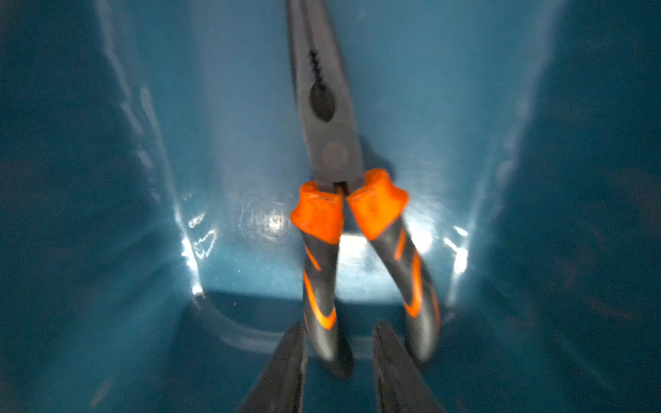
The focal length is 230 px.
Question: How far away from the viewer does pixel (277, 47) sit?
Answer: 7.6 cm

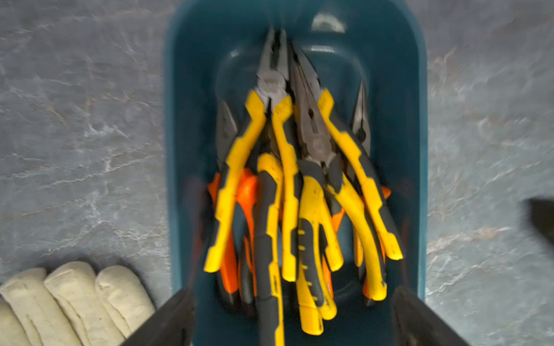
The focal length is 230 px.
Question: How far away from the viewer does pixel (195, 174) sit?
Answer: 16.6 cm

